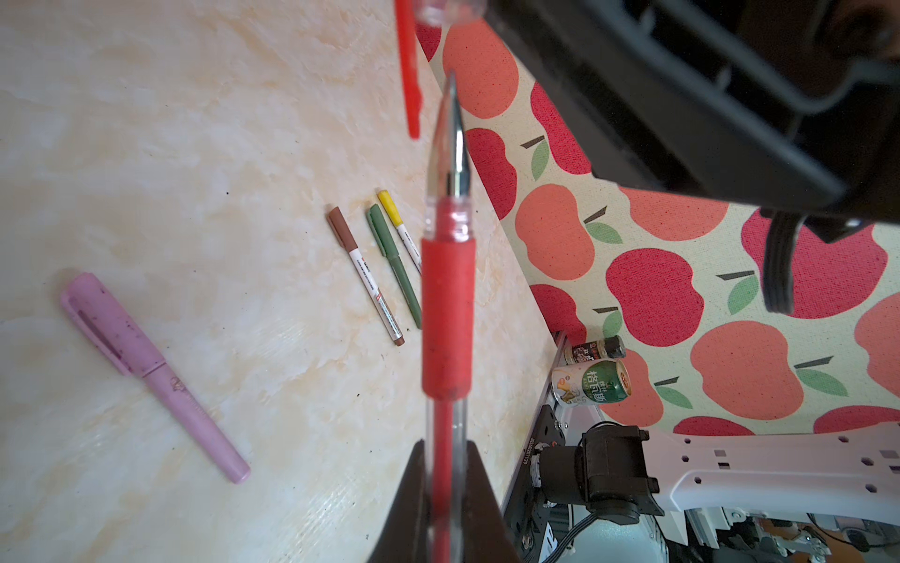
Prompt: Along the viewing direction, how far away is the lilac-pink pen in inches? Answer in JSON.
Response: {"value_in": 6.5}

Prompt: Give me the longest visible dimension of the can near (595, 382). Give it in inches. Answer in JSON.
Response: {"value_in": 4.6}

Prompt: The can near (595, 382) or the small bottle near (607, 348), farther from camera? Answer in JSON.
Response: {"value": "small bottle"}

